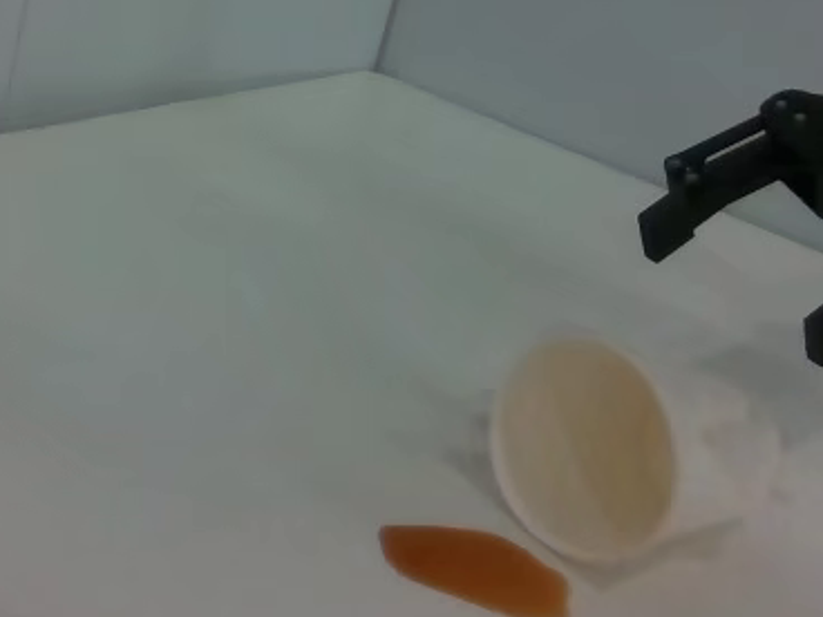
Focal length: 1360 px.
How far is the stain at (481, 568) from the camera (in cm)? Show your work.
True size ≈ 5.9 cm
Edges: (381, 535), (566, 596)
Size in pixels = sqrt((566 - 381)^2 + (596 - 535)^2) = 195 px
Distance = focal length * true size / size in pixels = 1360 * 5.9 / 195 = 41.1 cm
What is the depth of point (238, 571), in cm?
38.7
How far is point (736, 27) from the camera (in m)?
0.84
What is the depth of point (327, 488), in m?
0.44
